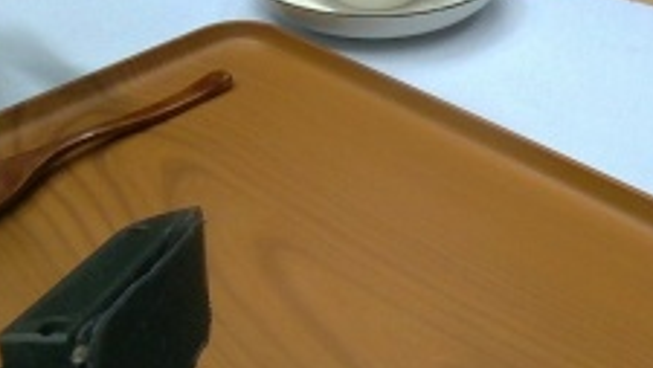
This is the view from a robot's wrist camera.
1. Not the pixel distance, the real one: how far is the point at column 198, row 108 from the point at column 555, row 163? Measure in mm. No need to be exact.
191
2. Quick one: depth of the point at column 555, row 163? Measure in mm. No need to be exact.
284
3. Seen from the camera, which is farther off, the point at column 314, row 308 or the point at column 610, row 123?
point at column 610, row 123
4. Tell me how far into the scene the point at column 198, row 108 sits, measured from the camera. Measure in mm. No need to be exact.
355
